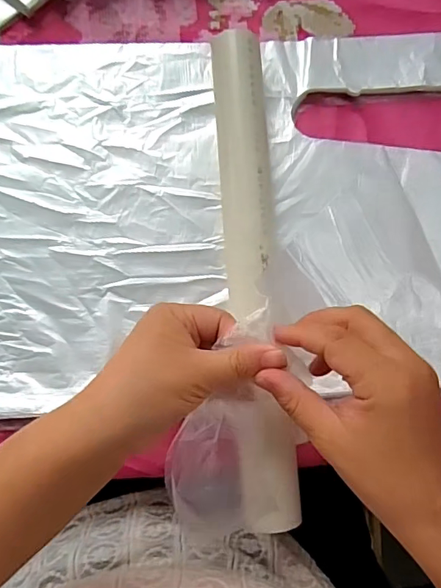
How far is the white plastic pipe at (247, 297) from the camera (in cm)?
33.2
